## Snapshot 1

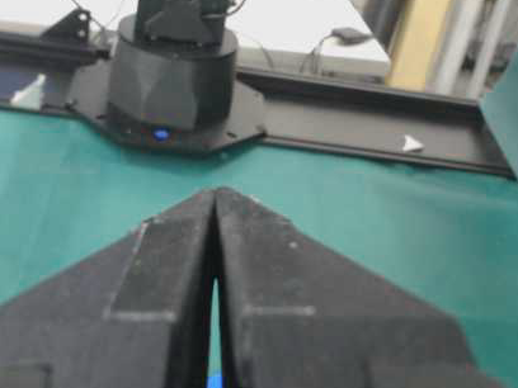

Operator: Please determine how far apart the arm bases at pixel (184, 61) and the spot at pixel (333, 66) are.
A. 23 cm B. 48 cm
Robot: B.
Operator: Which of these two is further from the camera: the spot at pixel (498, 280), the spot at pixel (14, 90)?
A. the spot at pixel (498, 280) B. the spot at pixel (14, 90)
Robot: B.
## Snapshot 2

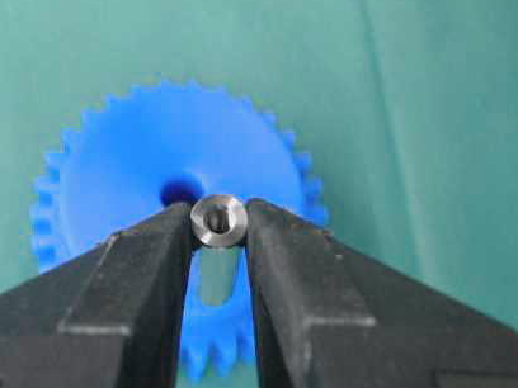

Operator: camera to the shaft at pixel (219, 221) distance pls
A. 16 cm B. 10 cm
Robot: A.
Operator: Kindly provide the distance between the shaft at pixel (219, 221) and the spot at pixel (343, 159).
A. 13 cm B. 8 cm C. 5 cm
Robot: A.
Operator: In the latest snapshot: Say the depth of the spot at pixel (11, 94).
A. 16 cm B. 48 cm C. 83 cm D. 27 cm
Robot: D.
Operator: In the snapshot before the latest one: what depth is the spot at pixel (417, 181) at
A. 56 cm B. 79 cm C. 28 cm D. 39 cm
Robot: B.
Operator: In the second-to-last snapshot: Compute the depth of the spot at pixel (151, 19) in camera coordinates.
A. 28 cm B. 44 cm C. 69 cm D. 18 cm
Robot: C.
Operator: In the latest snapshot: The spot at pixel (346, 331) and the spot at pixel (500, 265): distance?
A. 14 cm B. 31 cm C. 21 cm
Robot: C.
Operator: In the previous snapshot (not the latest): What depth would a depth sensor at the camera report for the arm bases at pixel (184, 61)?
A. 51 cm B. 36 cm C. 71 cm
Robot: C.
